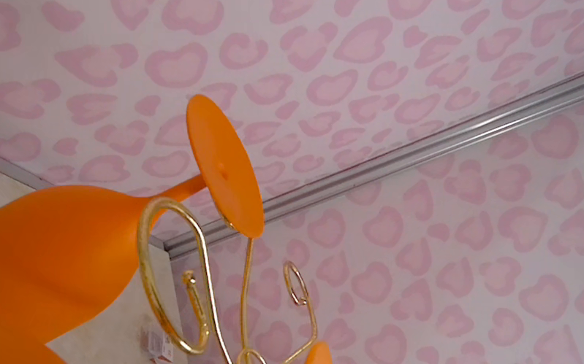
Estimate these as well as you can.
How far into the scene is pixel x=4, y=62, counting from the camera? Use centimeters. roughly 51.3cm
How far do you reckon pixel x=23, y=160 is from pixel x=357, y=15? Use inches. roughly 17.8in
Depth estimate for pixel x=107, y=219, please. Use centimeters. roughly 26.0cm
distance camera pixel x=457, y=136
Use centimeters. roughly 89.0cm
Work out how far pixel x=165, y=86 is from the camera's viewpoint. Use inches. roughly 24.2in
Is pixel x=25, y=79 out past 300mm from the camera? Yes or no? yes
